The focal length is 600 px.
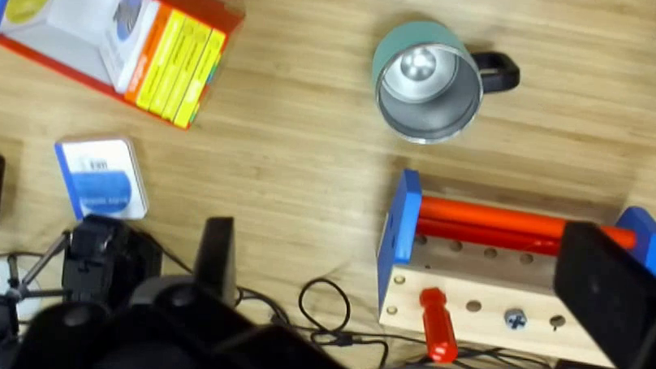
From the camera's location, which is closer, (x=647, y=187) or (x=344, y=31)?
(x=344, y=31)

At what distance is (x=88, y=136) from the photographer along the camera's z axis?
0.678 metres

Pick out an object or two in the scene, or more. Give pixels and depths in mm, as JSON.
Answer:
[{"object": "rack", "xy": [495, 291], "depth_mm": 584}, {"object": "screwdriver", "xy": [438, 326], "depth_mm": 533}]

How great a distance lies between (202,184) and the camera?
27.44 inches

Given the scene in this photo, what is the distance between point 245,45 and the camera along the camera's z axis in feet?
2.024

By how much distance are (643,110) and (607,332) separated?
0.561 metres

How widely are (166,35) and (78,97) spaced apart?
0.633 feet

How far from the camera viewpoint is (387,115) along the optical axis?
21.67 inches

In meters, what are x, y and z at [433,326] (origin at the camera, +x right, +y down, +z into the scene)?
(0.092, 0.124, 0.535)

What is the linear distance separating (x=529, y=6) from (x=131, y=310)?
56.0 centimetres

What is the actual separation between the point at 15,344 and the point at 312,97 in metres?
0.419

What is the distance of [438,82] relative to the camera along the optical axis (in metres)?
0.591

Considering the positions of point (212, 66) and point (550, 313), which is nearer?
point (212, 66)

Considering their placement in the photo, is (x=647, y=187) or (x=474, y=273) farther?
(x=647, y=187)

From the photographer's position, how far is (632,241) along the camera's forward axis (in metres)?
0.612

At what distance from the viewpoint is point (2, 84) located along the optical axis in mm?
655

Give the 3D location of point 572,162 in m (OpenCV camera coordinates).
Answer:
(0.262, -0.024, 0.658)

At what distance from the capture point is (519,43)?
23.75 inches
